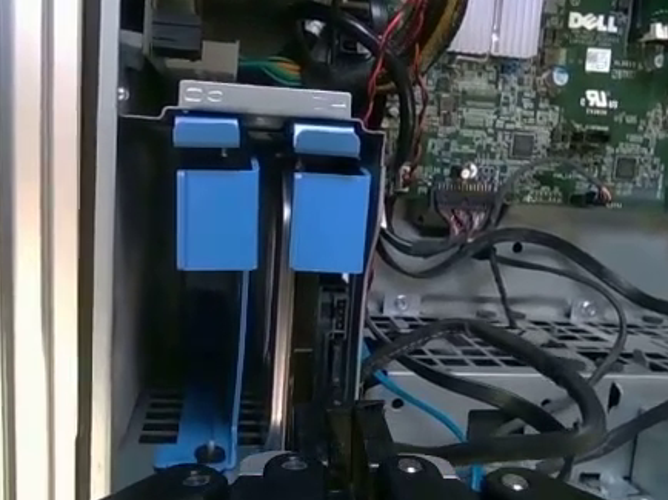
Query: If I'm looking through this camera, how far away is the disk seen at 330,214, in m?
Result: About 0.159 m
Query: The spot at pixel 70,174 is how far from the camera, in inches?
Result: About 11.6 in
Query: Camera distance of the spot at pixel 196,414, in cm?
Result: About 22.7 cm
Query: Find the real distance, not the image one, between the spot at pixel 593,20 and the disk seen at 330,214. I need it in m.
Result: About 0.222 m
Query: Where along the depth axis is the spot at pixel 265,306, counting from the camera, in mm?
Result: About 180 mm
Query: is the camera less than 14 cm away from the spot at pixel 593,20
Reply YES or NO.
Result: NO
